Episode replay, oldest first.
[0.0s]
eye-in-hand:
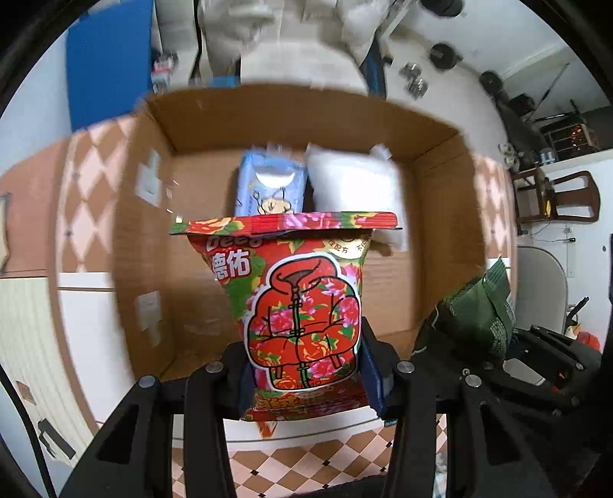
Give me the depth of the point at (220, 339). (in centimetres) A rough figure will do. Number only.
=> 23
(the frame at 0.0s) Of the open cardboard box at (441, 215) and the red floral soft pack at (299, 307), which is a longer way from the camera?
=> open cardboard box
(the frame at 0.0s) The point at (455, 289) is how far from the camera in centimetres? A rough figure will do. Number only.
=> 23
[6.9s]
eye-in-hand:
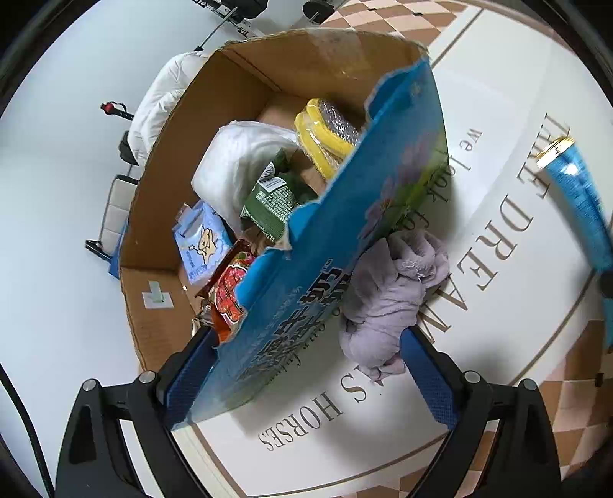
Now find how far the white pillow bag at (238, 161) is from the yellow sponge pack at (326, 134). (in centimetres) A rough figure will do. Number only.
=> 9
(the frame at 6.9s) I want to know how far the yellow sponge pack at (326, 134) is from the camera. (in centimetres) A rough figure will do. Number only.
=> 14
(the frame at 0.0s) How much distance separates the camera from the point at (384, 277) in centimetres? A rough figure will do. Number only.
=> 28
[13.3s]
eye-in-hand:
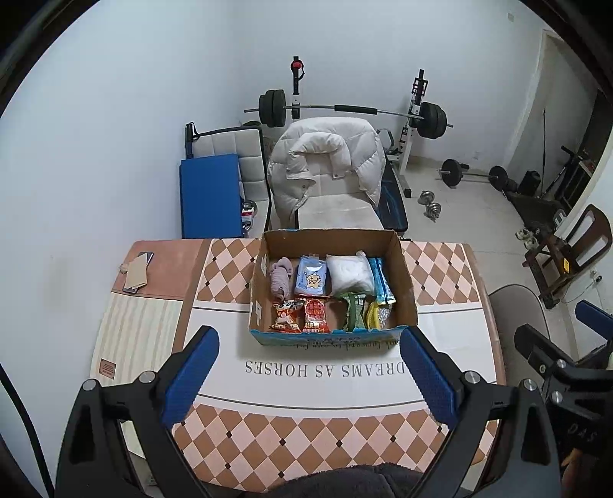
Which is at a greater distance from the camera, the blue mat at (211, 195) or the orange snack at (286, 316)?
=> blue mat
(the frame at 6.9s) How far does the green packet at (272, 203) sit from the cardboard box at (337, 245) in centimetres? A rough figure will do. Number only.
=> 8
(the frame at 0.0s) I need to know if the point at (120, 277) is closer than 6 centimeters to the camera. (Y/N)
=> N
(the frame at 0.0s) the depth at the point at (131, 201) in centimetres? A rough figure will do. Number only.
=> 14
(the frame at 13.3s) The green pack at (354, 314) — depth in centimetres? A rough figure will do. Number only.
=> 47
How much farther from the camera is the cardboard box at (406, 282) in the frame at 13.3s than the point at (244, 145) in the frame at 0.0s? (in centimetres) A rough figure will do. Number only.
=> 24
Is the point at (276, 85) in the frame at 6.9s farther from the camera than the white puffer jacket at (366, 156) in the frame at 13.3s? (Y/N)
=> N
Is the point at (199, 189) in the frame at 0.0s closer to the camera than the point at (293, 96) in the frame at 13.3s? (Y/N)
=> Y
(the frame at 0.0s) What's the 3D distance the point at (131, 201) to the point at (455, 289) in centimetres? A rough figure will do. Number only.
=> 33
